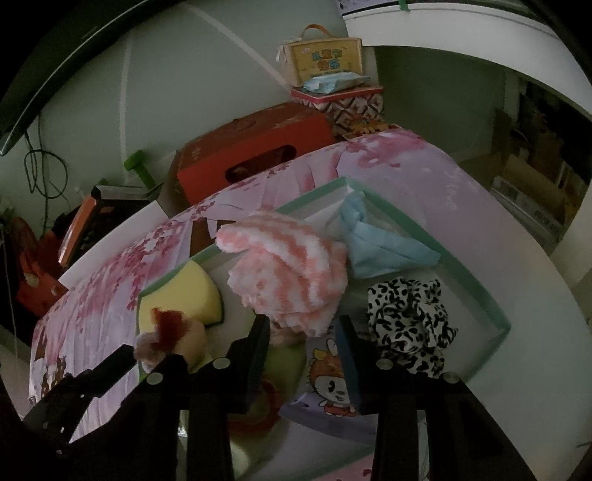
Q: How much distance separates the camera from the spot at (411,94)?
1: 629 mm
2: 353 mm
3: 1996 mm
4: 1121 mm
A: 1
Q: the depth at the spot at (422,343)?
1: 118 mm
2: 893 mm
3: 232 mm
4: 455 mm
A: 1
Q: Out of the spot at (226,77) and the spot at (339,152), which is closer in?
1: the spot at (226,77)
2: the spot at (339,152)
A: 2
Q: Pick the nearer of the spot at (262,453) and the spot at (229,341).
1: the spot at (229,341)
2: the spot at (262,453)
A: 2
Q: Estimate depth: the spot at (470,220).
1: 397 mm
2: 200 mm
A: 2
